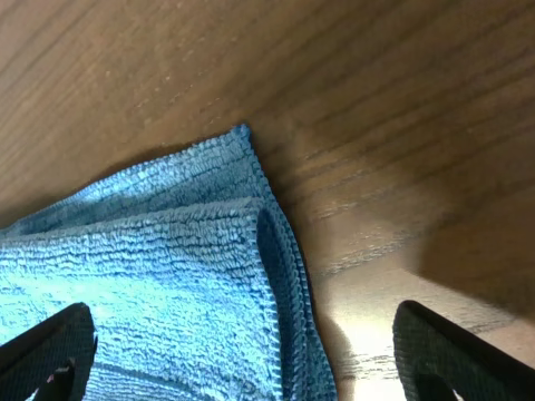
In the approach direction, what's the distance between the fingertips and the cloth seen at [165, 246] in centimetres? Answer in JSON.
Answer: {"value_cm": 2.9}
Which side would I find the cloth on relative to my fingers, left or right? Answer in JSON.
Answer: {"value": "left"}
